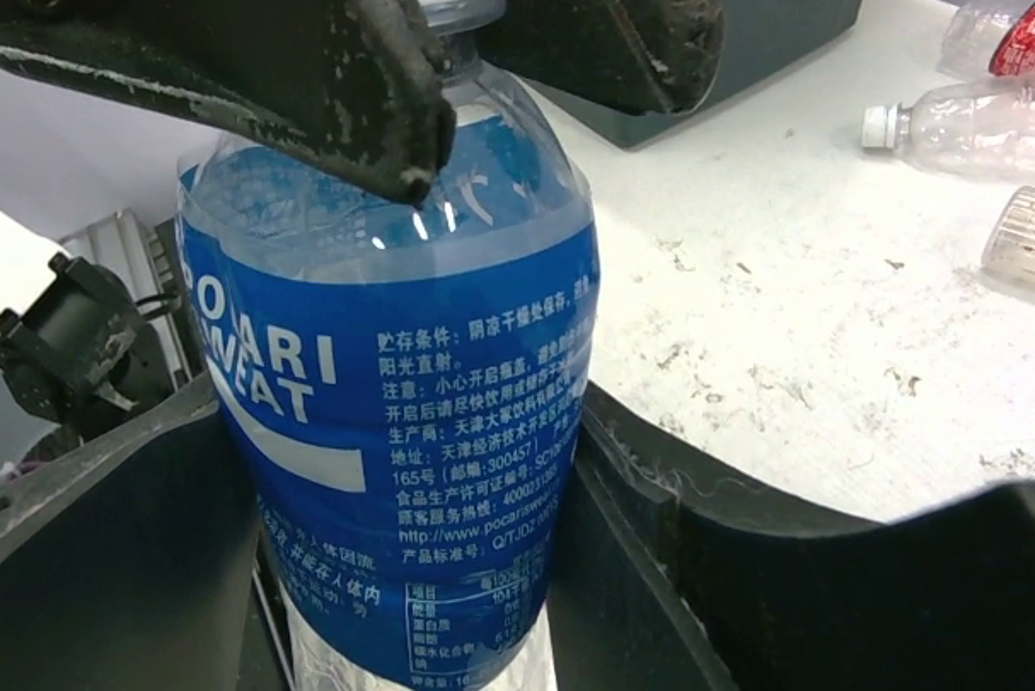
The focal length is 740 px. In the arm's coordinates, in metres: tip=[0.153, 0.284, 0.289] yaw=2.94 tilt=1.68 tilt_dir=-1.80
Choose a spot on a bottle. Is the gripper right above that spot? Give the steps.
Bottle: at (394, 319)
Spot straight below the gripper: below the image
Gap right in the image: about 0.016 m
Gap up in the image: about -0.041 m (as if seen from straight overhead; perspective puts the point's pixel above the landing spot)
Image right, in the arm's axes = (cos(yaw), sin(yaw)) = (cos(2.94), sin(2.94)) = (-0.980, 0.200)
Image up, in the arm's axes = (-sin(yaw), cos(yaw)) = (-0.200, -0.980)
Move = gap right * image right + gap up * image up = 0.016 * (-0.980, 0.200) + (-0.041) * (-0.200, -0.980) = (-0.007, 0.043) m
Target = tip + move = (0.153, 0.284) + (-0.007, 0.043) = (0.146, 0.327) m
Length of the move = sqrt((-0.007)^2 + 0.043^2) = 0.044 m
Lined up (within 0.02 m)? 0.044 >= 0.02, so no
